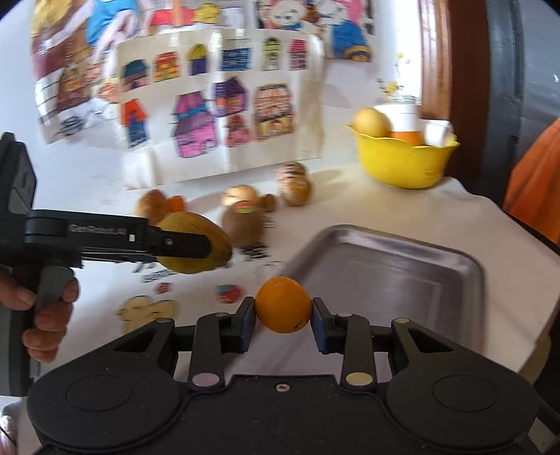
Input: I need to know if the spot at pixel column 256, row 216 is closer than 60 centimeters to the camera. Reply YES or NO.
Output: YES
Input: Please tell me the depth of the spot at pixel column 300, row 35 as seen from the camera. In centimeters, please. No need to be exact. Answer in a sentence.
Output: It's 35 centimeters away.
Input: Please compare the spot at pixel column 204, row 367 and the spot at pixel column 213, row 281 and say which is nearer to the camera. Answer in a sentence.
Output: That would be the spot at pixel column 204, row 367.
